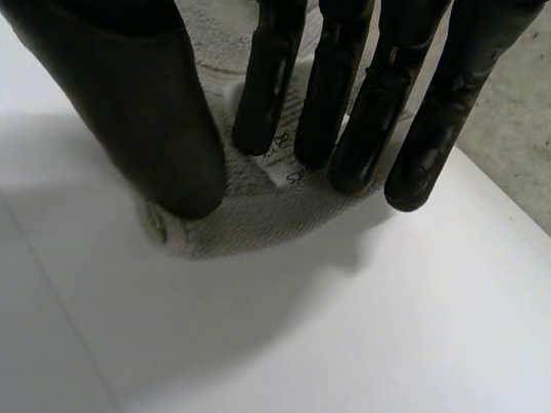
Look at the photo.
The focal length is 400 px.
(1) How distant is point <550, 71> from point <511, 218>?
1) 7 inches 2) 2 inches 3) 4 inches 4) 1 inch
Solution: 1
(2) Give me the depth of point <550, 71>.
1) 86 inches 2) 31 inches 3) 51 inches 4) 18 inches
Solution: 4
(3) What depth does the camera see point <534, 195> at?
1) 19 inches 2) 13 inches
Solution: 1
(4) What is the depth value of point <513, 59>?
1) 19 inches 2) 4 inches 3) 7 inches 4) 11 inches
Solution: 1
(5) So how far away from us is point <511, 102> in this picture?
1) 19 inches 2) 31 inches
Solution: 1
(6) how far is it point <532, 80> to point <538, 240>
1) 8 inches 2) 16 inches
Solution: 1
